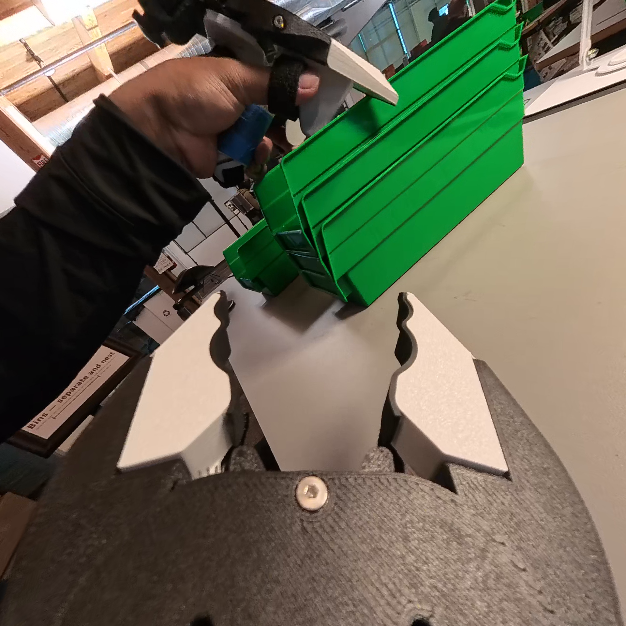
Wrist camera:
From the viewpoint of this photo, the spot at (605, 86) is 33.6 centimeters away.
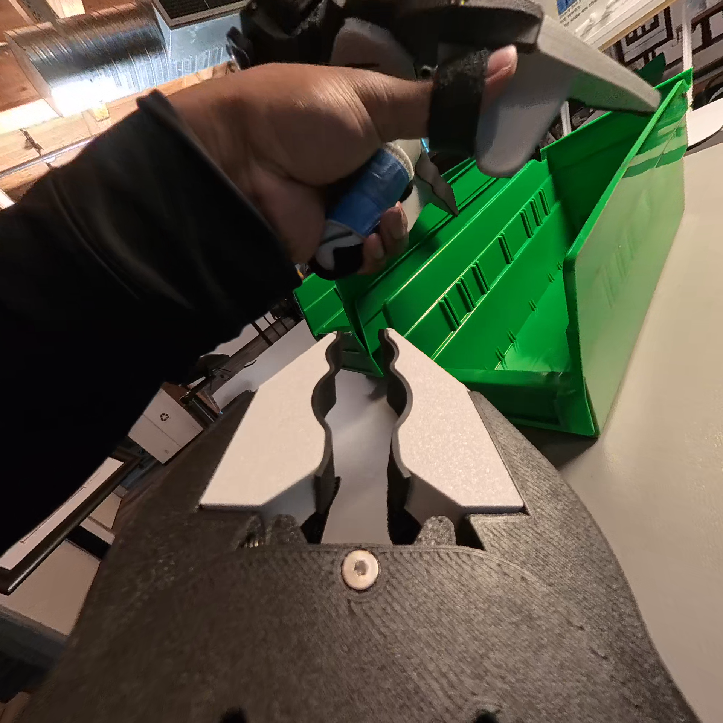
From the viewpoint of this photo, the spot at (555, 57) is 12.6 centimeters away.
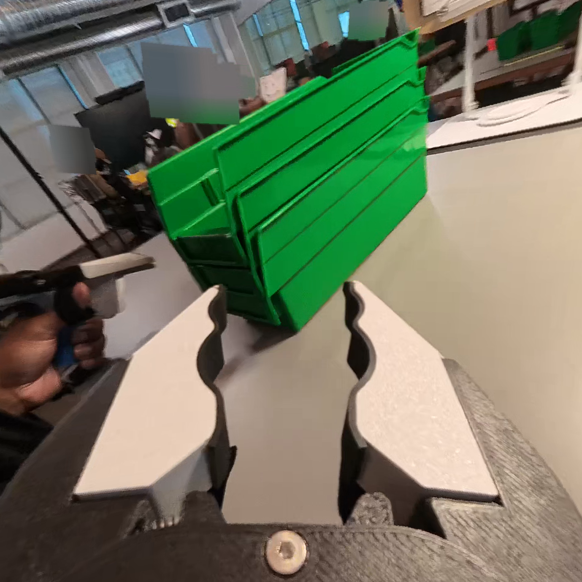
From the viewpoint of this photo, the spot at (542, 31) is 154.5 centimeters away.
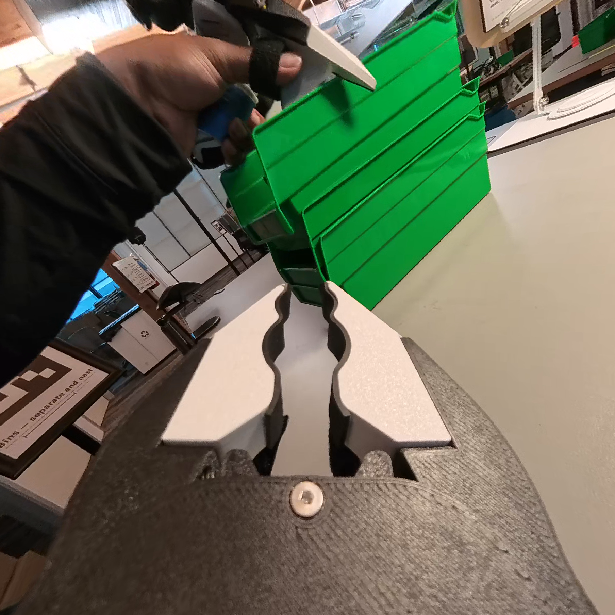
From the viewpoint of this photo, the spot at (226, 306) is 64.7 centimeters away.
